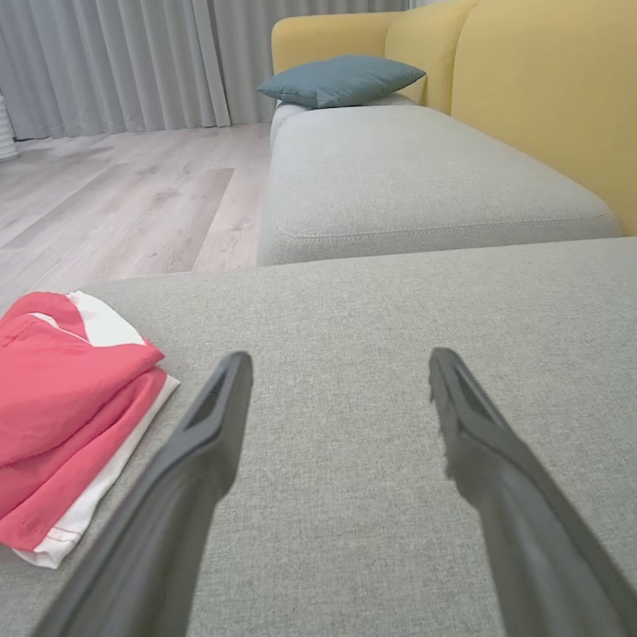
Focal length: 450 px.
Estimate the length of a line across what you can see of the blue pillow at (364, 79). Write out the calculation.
Physical size ≈ 65.8 cm
Edge pixels: (258, 87), (425, 75)
Apparent size = sqrt((425 - 258)^2 + (87 - 75)^2) = 167 px
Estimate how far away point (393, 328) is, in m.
0.345
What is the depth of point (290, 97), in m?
1.657
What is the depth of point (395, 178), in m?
0.735
